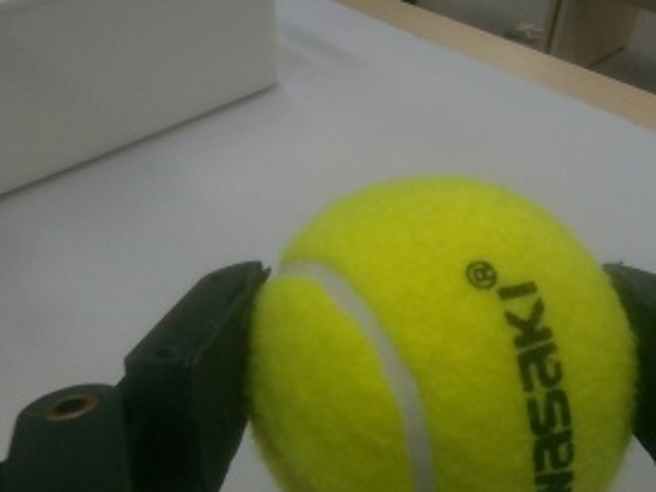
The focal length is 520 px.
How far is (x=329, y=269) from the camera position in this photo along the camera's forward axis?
75 millimetres

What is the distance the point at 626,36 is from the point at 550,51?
0.547 metres

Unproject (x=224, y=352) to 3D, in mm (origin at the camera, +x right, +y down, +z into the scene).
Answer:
(-15, 16, 78)

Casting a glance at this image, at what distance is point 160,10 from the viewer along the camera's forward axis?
30.2 cm

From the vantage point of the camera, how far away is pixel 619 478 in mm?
173

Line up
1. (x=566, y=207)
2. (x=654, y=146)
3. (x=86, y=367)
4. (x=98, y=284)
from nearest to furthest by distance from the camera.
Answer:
(x=86, y=367)
(x=98, y=284)
(x=566, y=207)
(x=654, y=146)

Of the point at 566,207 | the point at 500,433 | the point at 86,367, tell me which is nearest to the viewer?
the point at 500,433

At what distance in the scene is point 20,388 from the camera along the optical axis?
21.8 cm

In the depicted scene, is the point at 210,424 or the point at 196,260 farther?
the point at 196,260

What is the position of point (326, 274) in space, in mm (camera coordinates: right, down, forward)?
(0, 4, 75)

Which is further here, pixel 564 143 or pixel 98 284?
pixel 564 143

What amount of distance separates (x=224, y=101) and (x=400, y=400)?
0.330 m

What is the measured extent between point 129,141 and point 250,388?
0.938 feet

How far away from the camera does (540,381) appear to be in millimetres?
63

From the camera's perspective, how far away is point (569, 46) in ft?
5.406

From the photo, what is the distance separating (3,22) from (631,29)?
2233 mm

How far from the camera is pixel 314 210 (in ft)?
0.952

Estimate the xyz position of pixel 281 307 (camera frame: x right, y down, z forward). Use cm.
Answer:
(-0.7, 0.9, 7.9)

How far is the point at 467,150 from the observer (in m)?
0.327

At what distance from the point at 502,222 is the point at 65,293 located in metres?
0.235

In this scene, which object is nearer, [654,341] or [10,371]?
[654,341]

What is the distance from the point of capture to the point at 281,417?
3.00 inches

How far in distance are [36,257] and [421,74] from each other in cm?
29.1
